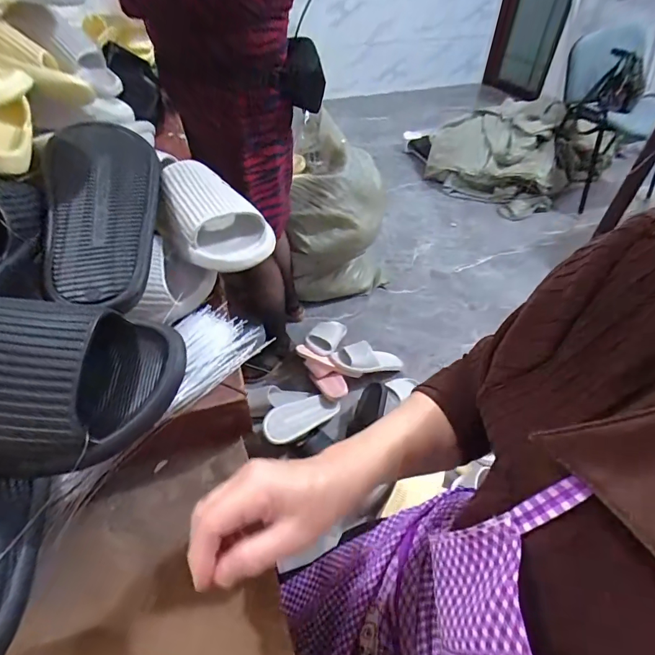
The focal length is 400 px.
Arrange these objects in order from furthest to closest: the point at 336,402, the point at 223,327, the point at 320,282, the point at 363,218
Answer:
the point at 320,282
the point at 363,218
the point at 336,402
the point at 223,327

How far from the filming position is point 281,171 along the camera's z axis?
107.1cm

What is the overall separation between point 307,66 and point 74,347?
92.4 centimetres

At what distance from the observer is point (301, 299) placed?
1.744m

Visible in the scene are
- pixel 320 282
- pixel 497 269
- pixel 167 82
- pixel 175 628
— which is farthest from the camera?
pixel 497 269

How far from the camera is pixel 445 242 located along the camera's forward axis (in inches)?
87.37

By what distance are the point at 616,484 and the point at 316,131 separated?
58.84 inches

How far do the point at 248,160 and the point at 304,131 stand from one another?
51.2 centimetres

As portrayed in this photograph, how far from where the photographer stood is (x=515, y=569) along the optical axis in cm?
18.8

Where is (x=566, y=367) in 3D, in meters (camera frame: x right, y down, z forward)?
(0.121, 0.020, 0.203)

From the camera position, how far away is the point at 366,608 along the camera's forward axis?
43.2 centimetres

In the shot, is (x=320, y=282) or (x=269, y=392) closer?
(x=269, y=392)

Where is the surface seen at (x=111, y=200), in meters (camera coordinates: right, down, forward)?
(-0.216, -0.127, 0.403)

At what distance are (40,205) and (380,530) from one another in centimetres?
51.0

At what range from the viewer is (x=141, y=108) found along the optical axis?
2.821ft

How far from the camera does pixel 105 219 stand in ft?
1.274

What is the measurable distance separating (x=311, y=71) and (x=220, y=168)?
1.059 ft

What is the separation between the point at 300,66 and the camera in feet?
3.080

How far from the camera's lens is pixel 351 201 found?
1.447 m

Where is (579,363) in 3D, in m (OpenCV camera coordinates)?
(0.124, 0.018, 0.198)

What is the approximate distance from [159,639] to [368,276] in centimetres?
162.2

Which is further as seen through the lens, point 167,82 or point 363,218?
point 363,218

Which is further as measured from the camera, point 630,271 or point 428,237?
point 428,237
